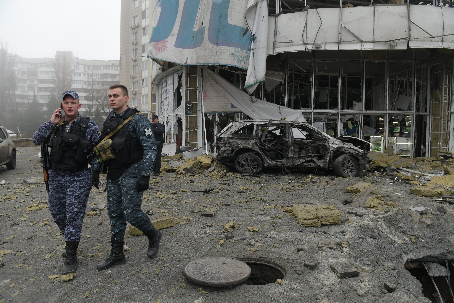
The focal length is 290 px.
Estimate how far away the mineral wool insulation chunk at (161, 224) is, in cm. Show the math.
Endpoints: (153, 225), (174, 220)
Actual span ≈ 32.1 cm
Apparent span = √((174 - 153)² + (225 - 220)²) = 22 px
Distance = focal length · actual span / apparent span = 290 · 32.1 / 22 = 423.1 cm
